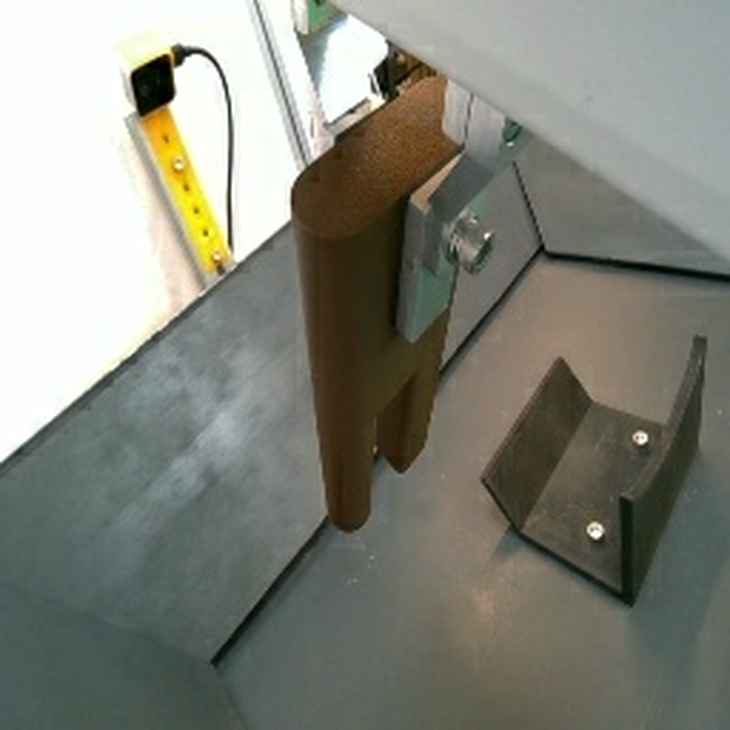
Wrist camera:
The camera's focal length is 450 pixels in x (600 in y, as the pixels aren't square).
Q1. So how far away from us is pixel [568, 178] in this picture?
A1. It's 541 mm away.

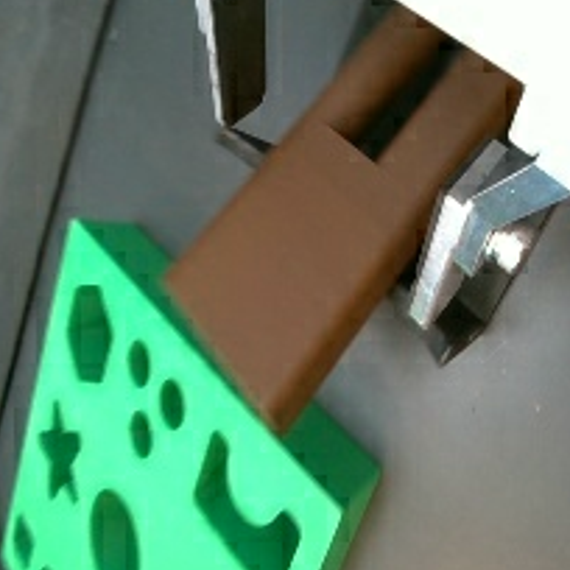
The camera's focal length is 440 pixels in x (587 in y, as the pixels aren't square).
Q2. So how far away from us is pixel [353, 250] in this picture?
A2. It's 146 mm away.

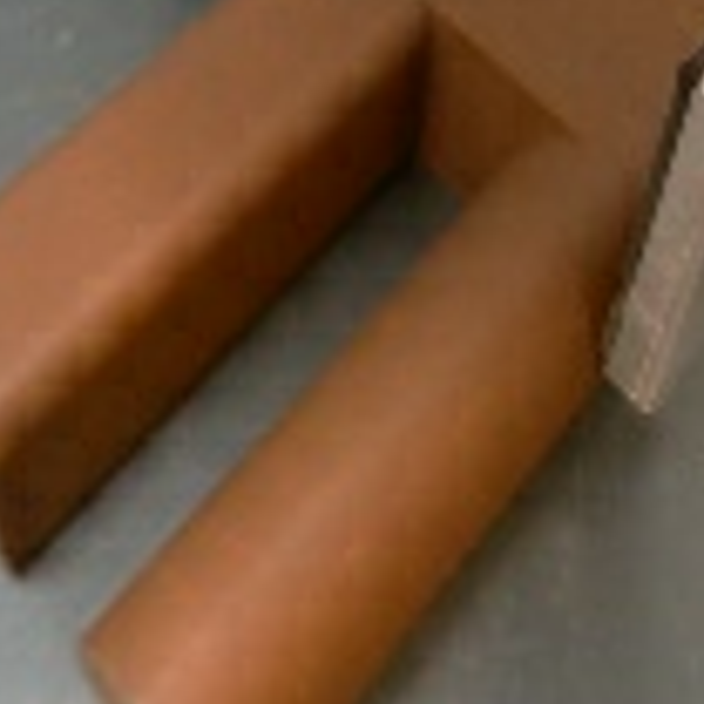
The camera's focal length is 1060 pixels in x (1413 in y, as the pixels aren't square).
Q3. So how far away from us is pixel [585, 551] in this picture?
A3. It's 136 mm away.

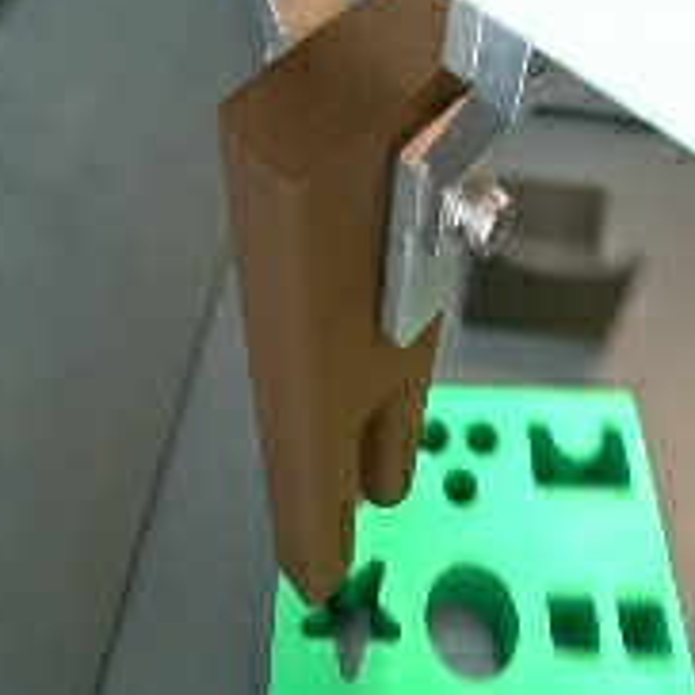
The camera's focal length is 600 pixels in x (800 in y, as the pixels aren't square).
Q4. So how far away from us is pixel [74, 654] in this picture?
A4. It's 349 mm away.

